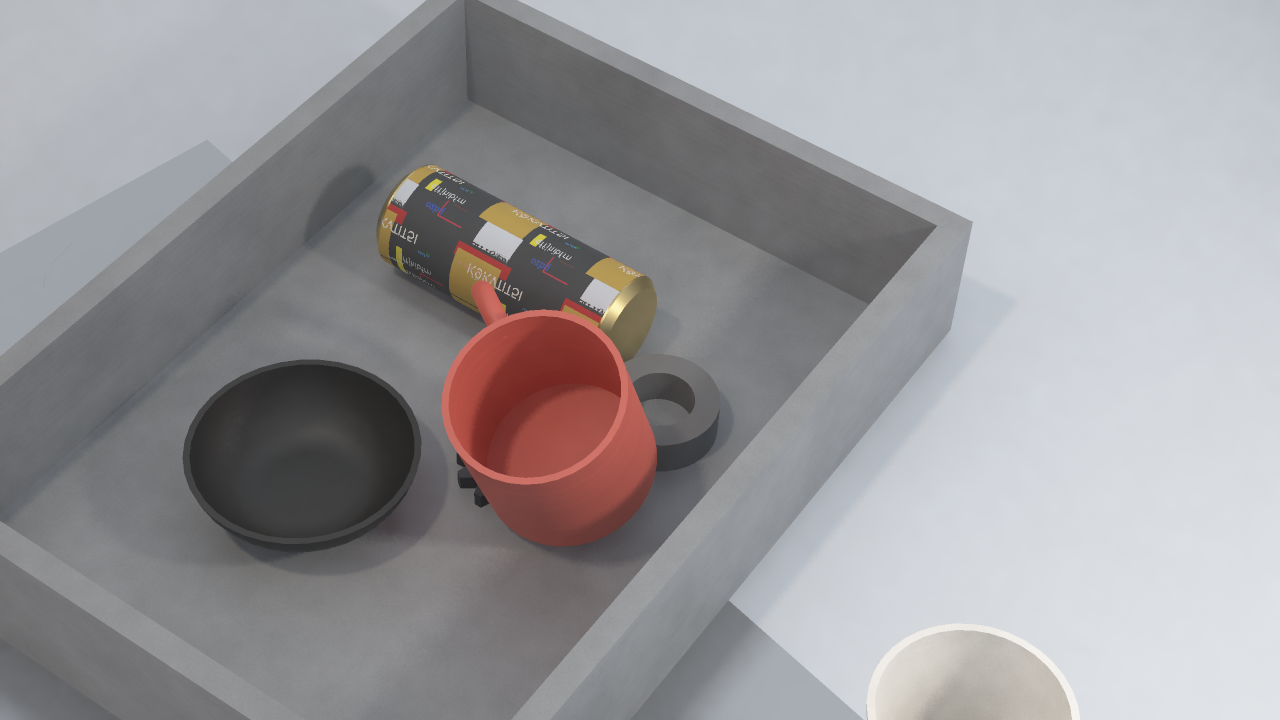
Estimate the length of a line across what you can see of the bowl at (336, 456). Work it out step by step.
Physical span ≈ 10.4 cm
Edge pixels: (183, 456), (420, 456)
Span in pixels = 420 − 183 = 237 px
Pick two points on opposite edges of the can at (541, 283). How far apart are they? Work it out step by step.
Physical span ≈ 14.1 cm
Edge pixels: (385, 201), (645, 338)
Span in pixels = √((645 − 385)² + (338 − 201)²) = 294 px
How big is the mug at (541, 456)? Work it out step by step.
Physical span ≈ 10.2 cm
Edge pixels: (519, 534), (581, 318)
Span in pixels = √((581 − 519)² + (534 − 318)²) = 225 px
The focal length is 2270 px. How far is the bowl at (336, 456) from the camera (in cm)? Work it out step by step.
Depth = focal length × physical span ÷ span in pixels = 2270 × 10.4 ÷ 237 = 99.6 cm
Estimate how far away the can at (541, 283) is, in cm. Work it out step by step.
Depth = focal length × physical span ÷ span in pixels = 2270 × 14.1 ÷ 294 = 108.9 cm
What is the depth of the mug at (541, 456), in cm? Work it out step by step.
Depth = focal length × physical span ÷ span in pixels = 2270 × 10.2 ÷ 225 = 102.9 cm
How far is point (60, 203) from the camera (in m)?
1.152
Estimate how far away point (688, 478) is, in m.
1.042
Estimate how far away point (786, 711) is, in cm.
96.5
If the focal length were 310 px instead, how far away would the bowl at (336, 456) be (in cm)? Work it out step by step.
Depth = focal length × physical span ÷ span in pixels = 310 × 10.4 ÷ 237 = 13.6 cm
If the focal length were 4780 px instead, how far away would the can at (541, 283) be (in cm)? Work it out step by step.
Depth = focal length × physical span ÷ span in pixels = 4780 × 14.1 ÷ 294 = 229.2 cm
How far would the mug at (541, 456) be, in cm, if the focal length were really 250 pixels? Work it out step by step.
Depth = focal length × physical span ÷ span in pixels = 250 × 10.2 ÷ 225 = 11.3 cm
